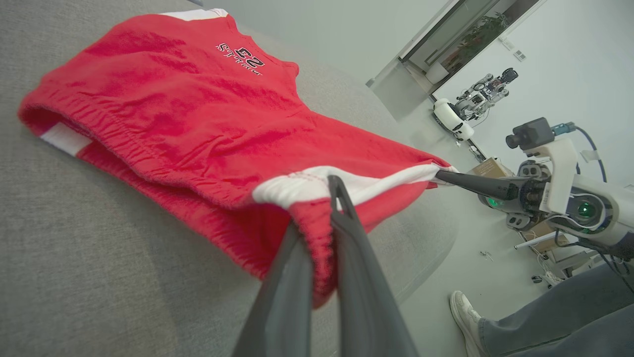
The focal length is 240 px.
Along the camera's viewing axis, the spot at pixel (96, 163) is 13.6 centimetres out.
The distance between the lens and the spot at pixel (62, 209) is 11.8 centimetres.
Between the spot at pixel (405, 246) and the spot at pixel (467, 89), the lens is nearest to the spot at pixel (405, 246).
Out of the spot at pixel (504, 121) and the spot at pixel (89, 80), the one further from the camera is the spot at pixel (504, 121).
